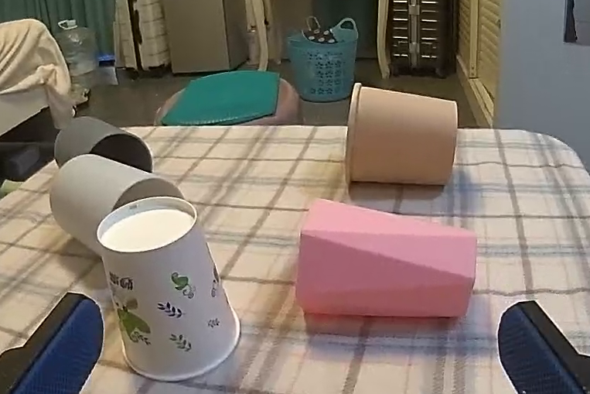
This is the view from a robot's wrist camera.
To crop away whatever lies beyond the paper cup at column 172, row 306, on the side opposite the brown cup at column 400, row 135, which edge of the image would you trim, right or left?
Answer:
left
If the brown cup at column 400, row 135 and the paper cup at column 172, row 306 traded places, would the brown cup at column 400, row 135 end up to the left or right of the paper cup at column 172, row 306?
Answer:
left
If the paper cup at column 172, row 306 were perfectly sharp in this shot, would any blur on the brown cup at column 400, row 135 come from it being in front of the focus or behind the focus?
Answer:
behind the focus
